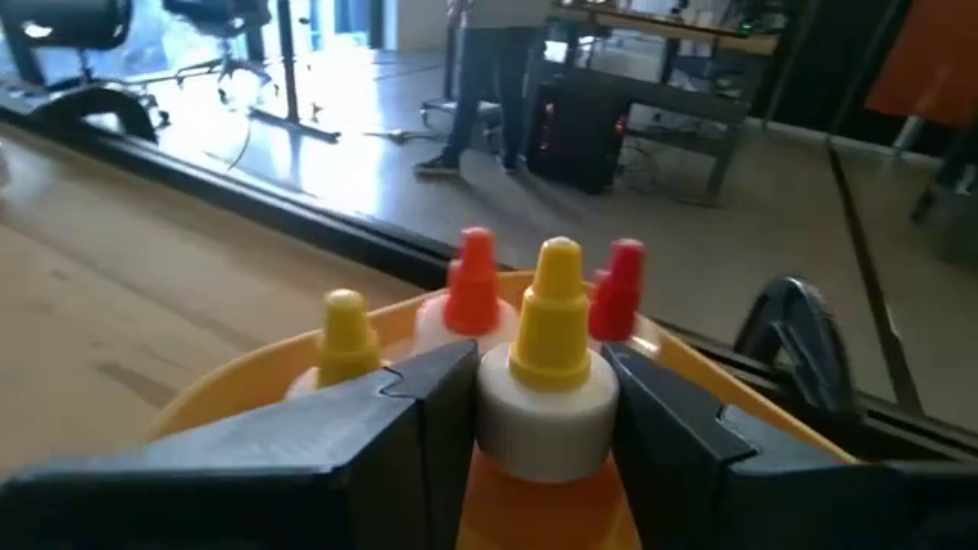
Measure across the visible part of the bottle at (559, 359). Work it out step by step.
Real size ≈ 2.3 cm
Edge pixels: (483, 359), (604, 359)
Size in pixels = 604 − 483 = 121 px
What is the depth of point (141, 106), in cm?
45.5
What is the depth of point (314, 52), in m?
3.978
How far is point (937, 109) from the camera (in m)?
3.409
